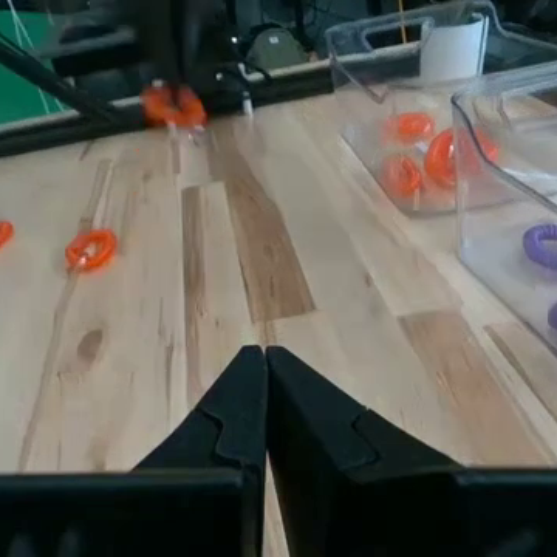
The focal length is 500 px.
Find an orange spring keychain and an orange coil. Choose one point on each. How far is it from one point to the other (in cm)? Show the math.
Orange spring keychain: at (438, 161), depth ≈ 42.9 cm
Orange coil: at (401, 177), depth ≈ 43.5 cm
Difference in the image plane ≈ 3.2 cm
Depth difference = 43.5 - 42.9 = 0.6 cm
Distance = √(difference in the image plane² + depth difference²) = √(3.2² + 0.6²) = 3.3 cm
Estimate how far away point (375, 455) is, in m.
0.062
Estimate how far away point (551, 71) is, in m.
0.313
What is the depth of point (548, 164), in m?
0.399
